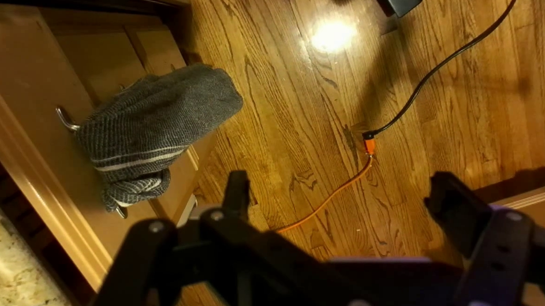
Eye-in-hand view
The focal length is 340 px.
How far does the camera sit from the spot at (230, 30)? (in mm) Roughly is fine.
~1075 millimeters.

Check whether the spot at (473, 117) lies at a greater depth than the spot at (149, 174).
Yes.

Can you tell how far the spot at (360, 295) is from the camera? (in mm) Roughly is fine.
~72 millimeters.

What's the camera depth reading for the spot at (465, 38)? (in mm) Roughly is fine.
~1082 millimeters.

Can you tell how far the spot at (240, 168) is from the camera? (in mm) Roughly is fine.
~1238 millimeters.

